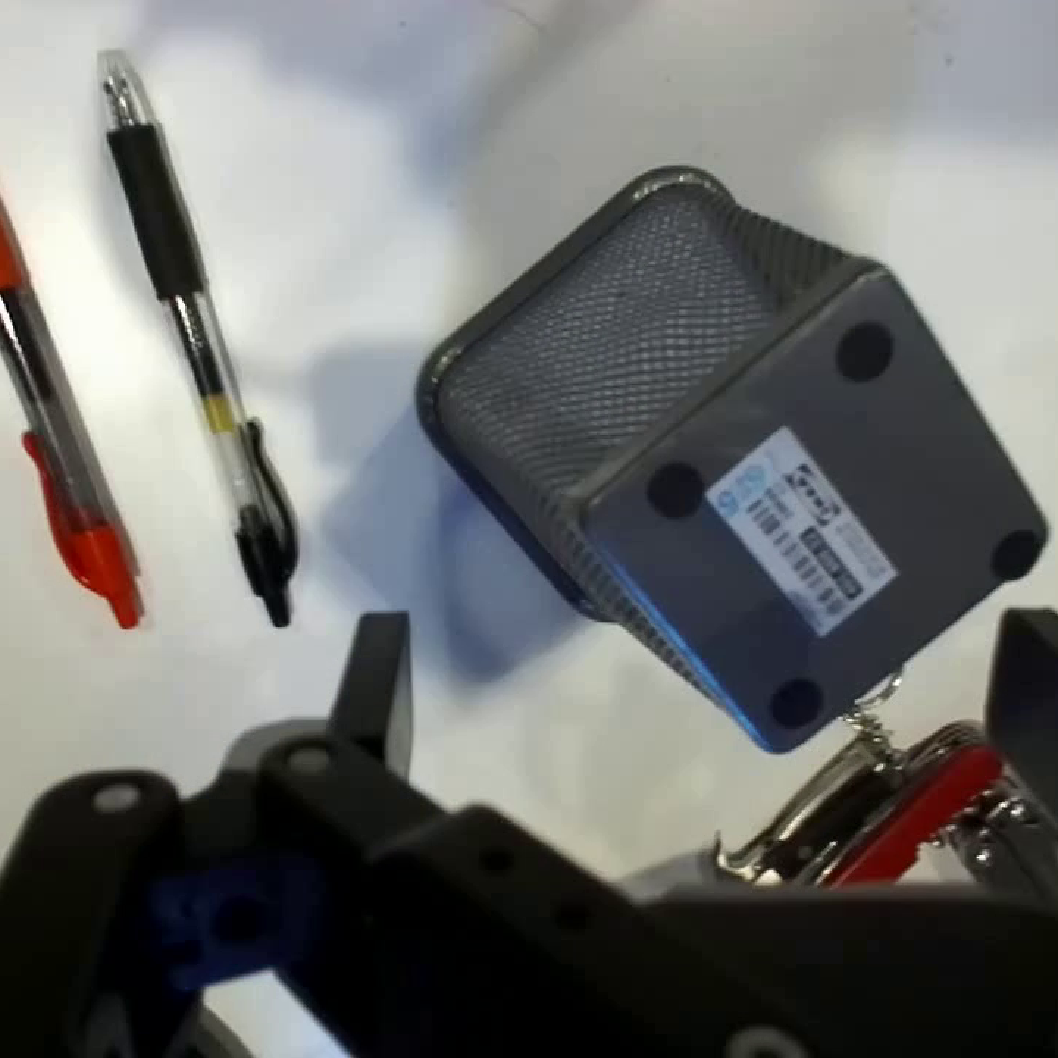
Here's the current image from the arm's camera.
<question>Viewed upside down, would the black pen at (168,240) look higher in the photo than the red pen at (88,541)?
(a) yes (b) no</question>
<answer>(b)</answer>
<question>If arms enter from the left and right edges of the photo and the nearer arm always does the grasp, should the left arm take the black pen at (168,240)?
(a) no (b) yes</question>
<answer>(b)</answer>
